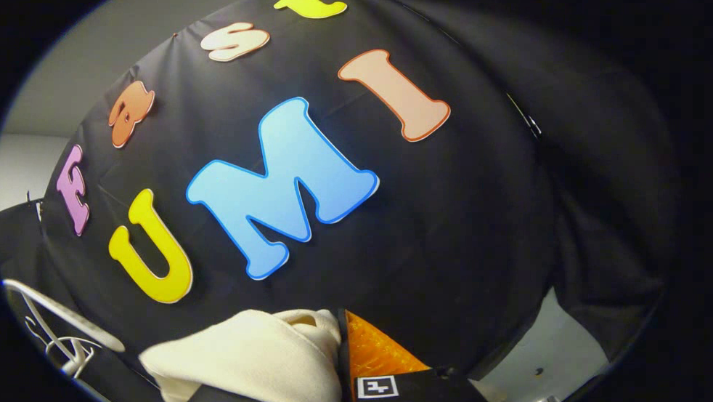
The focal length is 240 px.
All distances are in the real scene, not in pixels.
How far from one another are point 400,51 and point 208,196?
64.0 cm

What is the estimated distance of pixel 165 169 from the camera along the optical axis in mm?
412

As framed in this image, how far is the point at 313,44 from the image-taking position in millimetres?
478

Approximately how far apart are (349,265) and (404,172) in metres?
0.256

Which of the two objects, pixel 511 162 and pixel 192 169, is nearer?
pixel 192 169

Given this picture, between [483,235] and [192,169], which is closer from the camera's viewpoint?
[192,169]

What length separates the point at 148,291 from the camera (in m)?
0.382

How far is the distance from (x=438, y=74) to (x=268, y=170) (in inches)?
20.50

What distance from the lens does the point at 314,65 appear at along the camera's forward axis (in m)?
0.473

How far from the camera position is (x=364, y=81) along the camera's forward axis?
482 millimetres

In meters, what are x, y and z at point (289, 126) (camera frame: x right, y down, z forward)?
(-0.139, -0.182, 0.455)

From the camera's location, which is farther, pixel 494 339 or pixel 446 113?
pixel 494 339

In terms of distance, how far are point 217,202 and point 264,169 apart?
5.16 inches

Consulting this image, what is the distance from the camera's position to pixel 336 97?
47.5cm

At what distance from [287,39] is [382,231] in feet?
2.060

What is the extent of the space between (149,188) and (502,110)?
0.970 m

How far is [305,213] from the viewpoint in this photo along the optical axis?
17.96 inches

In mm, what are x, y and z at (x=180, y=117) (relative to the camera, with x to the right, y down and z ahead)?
(-430, -248, 419)

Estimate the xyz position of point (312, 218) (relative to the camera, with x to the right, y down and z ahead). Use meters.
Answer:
(-0.089, 0.040, 0.461)

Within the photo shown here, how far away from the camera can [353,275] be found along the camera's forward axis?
0.478 meters

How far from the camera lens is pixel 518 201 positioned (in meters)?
0.566
